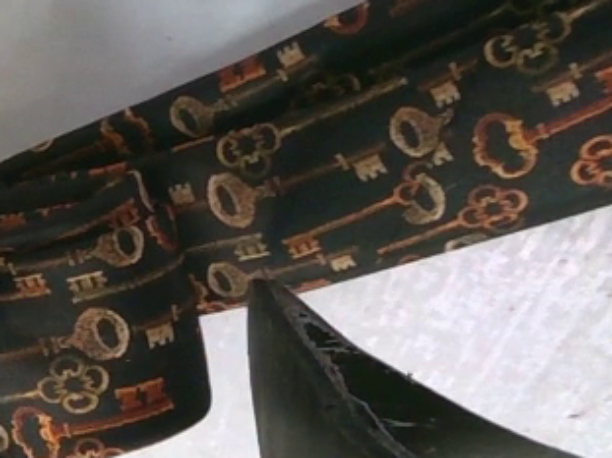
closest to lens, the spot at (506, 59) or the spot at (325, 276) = spot at (506, 59)
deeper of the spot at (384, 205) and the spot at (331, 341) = spot at (384, 205)
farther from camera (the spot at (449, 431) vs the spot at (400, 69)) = spot at (400, 69)
